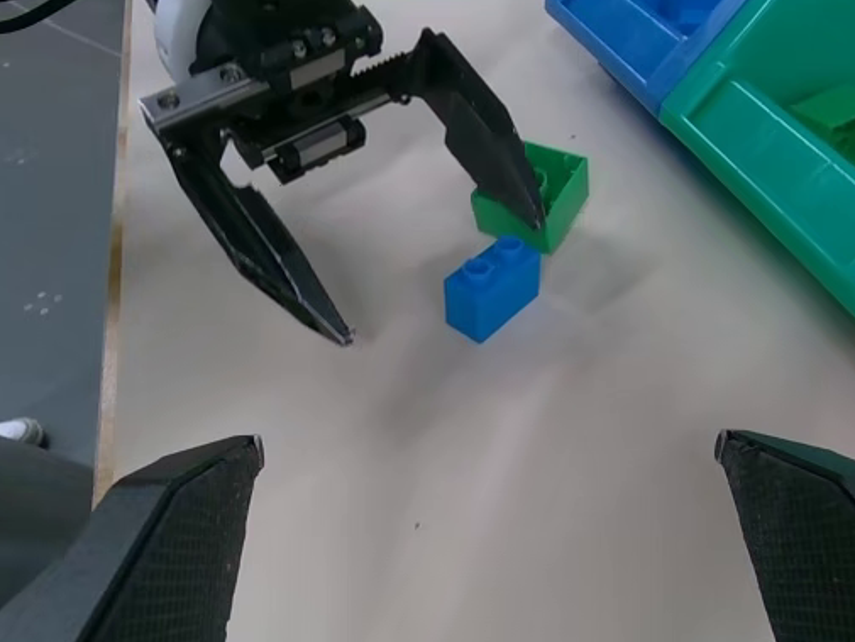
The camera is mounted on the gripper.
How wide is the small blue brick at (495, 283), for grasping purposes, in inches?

About 1.5 inches

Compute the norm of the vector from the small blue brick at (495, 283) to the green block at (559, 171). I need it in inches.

About 2.7 inches

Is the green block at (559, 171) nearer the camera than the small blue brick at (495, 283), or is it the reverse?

The small blue brick

